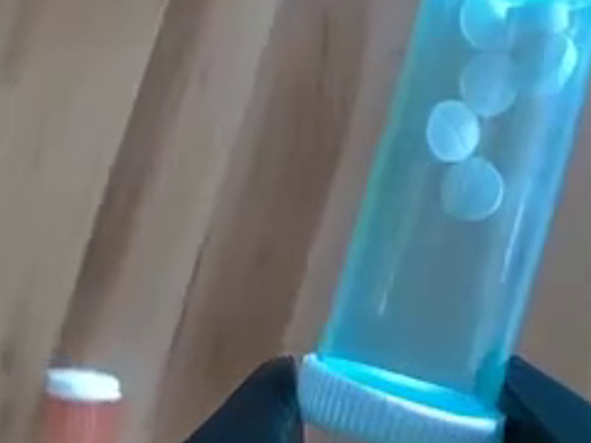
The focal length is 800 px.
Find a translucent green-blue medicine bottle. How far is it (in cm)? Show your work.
Location: (469, 178)
Opposite edges: (374, 166), (551, 209)
Apparent span = sqrt((551 - 374)^2 + (209 - 166)^2) = 182 px
Real span ≈ 2.5 cm
Distance from the camera = focal length * real span / apparent span = 800 * 2.5 / 182 = 11.0 cm
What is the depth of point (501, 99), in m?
0.11
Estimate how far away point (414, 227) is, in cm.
10.5
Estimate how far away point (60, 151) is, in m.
0.33
